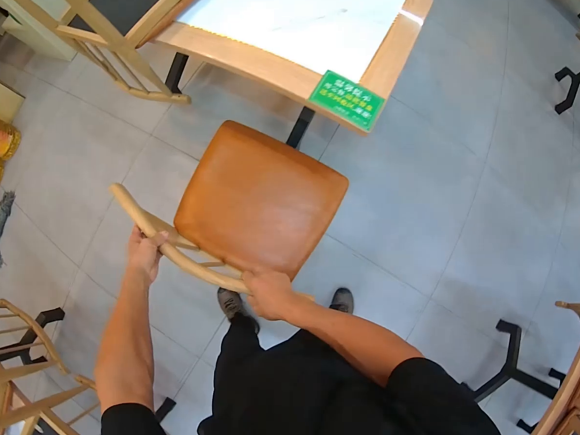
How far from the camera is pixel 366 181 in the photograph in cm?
134.1

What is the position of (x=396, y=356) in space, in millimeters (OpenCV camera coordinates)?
(156, 194, 376)

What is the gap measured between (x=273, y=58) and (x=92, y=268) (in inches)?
52.49

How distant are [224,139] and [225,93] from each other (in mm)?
644

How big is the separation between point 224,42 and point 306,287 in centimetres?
100.3

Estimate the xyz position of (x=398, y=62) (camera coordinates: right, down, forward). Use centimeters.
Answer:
(28.1, -38.4, 64.3)

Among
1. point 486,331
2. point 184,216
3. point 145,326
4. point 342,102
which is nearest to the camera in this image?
point 145,326

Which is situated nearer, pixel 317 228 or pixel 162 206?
pixel 317 228

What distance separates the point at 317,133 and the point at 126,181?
97.5 centimetres

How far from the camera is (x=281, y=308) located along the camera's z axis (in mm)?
469

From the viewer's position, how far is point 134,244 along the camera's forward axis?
494 millimetres

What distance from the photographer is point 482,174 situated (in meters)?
1.326

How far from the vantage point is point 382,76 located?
24.94 inches

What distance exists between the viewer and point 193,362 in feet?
3.890

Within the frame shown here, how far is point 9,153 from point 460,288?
9.410ft

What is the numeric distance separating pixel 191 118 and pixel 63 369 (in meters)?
1.290

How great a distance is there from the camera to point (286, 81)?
24.70 inches

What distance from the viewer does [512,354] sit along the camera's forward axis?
108.9 centimetres

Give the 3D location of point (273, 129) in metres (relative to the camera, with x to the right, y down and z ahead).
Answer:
(-0.076, -0.431, 1.426)

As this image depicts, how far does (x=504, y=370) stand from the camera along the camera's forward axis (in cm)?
106.8

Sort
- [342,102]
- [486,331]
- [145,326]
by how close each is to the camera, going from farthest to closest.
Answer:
[486,331]
[342,102]
[145,326]

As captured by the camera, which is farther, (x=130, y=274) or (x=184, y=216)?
(x=184, y=216)

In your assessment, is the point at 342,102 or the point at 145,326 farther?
the point at 342,102
